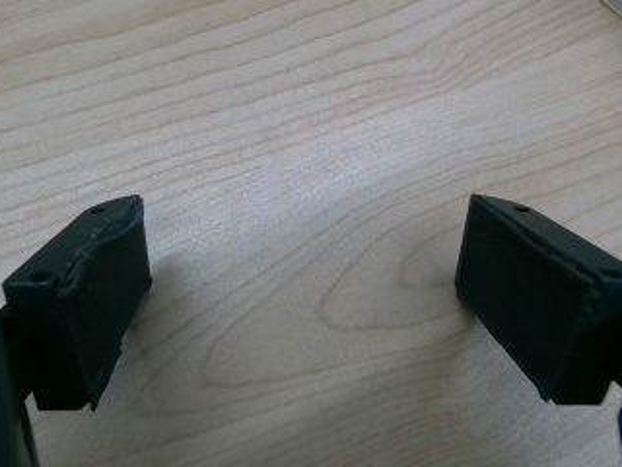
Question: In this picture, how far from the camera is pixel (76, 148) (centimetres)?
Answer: 11.3 cm.

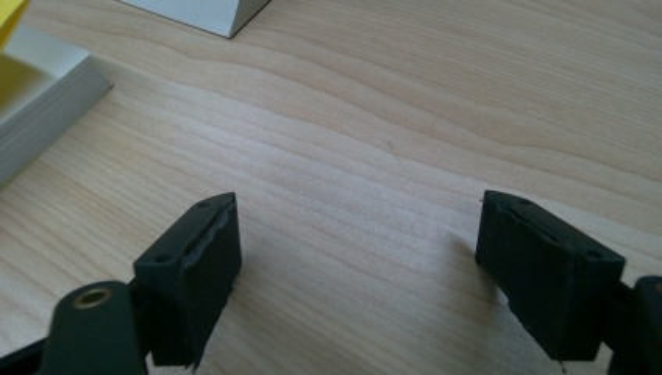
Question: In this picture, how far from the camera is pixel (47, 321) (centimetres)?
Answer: 9.5 cm.

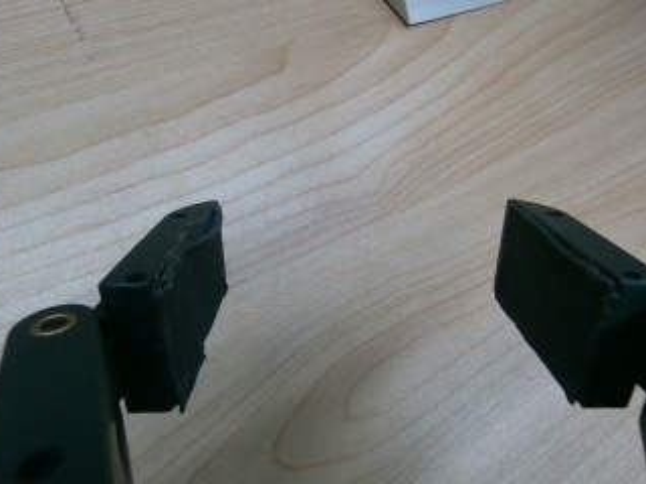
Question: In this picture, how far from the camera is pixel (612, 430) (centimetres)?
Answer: 12.8 cm.

